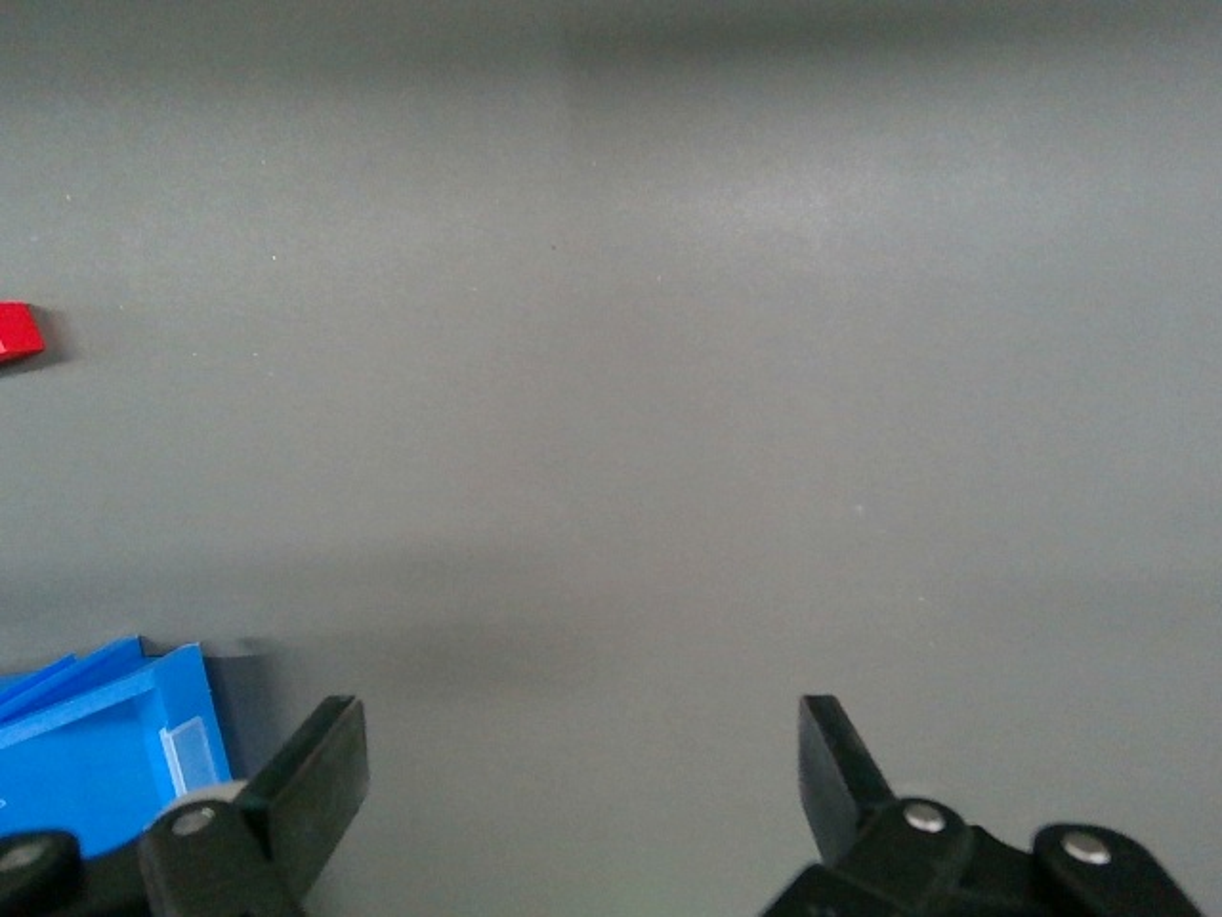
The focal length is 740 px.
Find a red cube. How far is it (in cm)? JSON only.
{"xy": [14, 333], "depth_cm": 51.2}
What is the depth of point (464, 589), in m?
0.560
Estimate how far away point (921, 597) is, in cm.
55.6
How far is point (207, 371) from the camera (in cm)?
53.5
